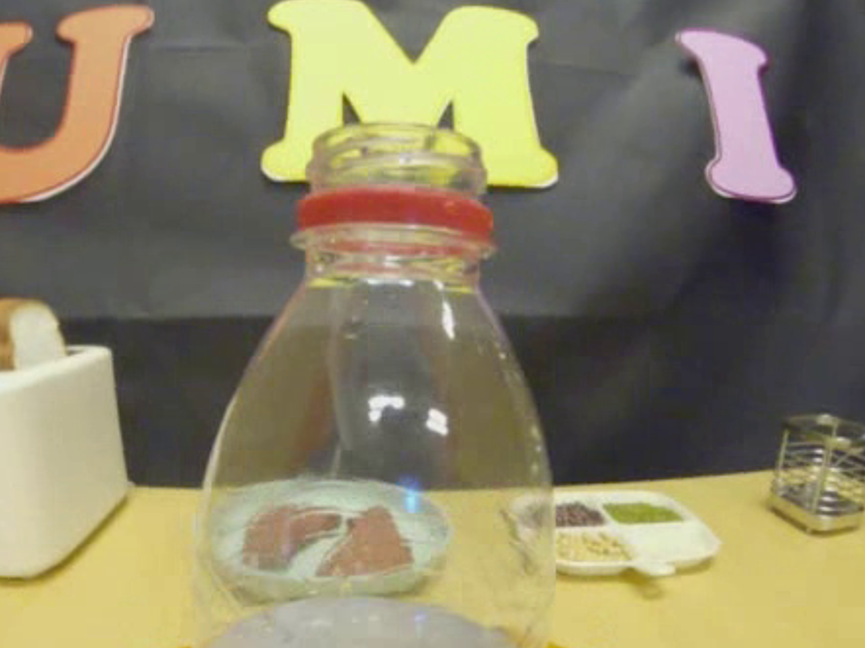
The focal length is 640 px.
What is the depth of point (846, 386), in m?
0.746
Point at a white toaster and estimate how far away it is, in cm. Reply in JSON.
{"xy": [10, 453], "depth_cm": 37.7}
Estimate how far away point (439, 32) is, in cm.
66.0
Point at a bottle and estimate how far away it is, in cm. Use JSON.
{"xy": [376, 506], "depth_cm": 8.7}
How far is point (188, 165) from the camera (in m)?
0.648
